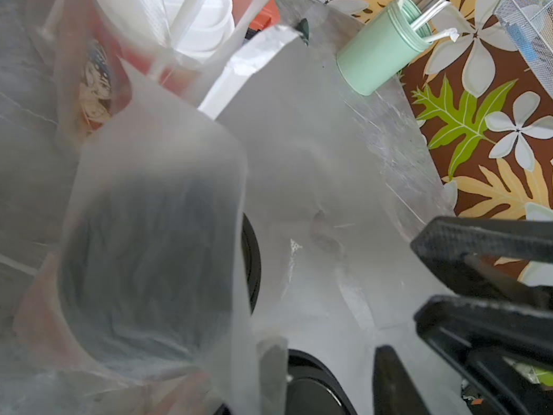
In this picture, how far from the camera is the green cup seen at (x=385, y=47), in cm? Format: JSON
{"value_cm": 64}
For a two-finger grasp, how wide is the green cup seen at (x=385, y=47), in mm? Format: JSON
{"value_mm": 100}
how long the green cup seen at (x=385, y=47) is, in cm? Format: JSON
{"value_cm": 15}
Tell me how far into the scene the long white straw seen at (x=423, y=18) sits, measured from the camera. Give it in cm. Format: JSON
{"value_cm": 67}
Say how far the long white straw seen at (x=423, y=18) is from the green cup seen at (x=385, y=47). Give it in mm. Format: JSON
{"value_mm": 108}
